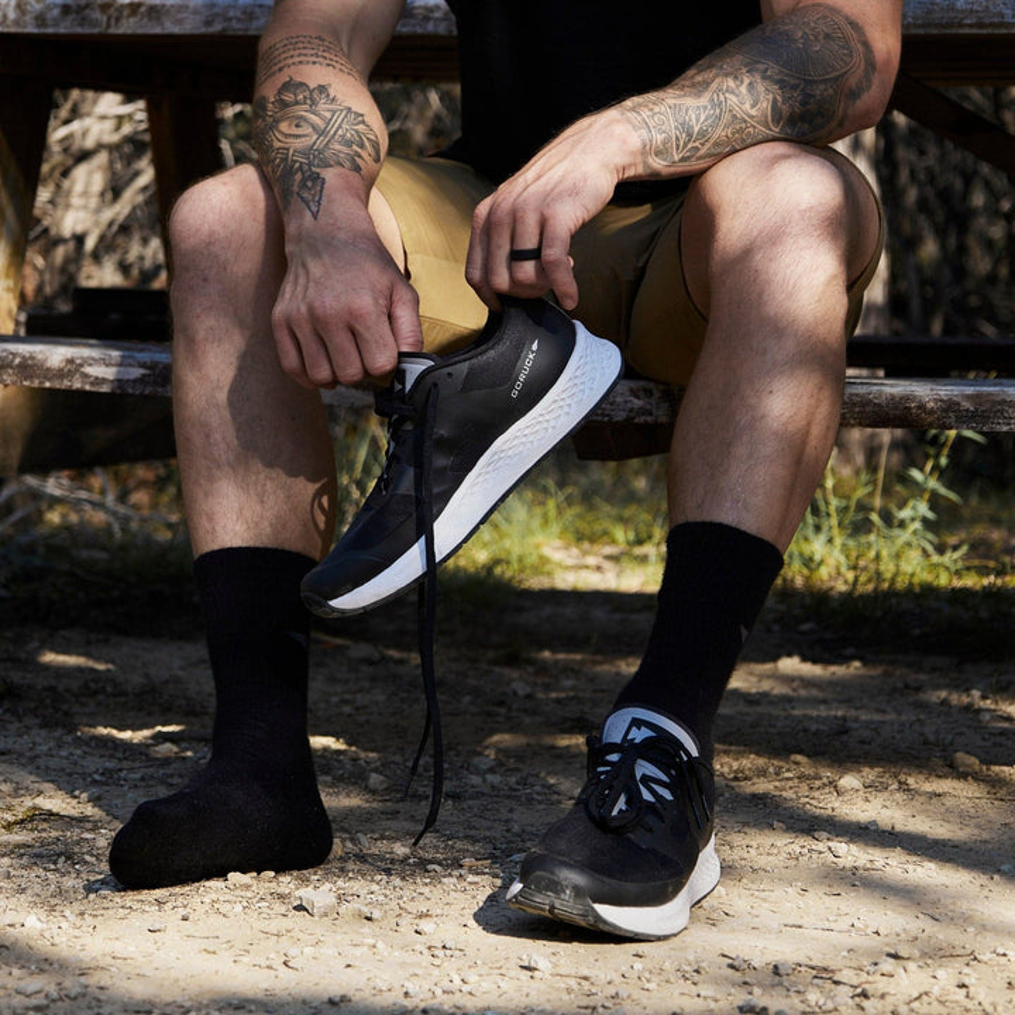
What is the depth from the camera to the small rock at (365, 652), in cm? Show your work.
Edge pixels: (348, 649), (382, 657)
Real span across the line of sight: about 8.0 cm
Apparent span = sqrt((382 - 348)^2 + (657 - 649)^2) = 35 px
Focal length: about 1420 px
Depth = focal length * real span / apparent span = 1420 * 8.0 / 35 = 324.6 cm
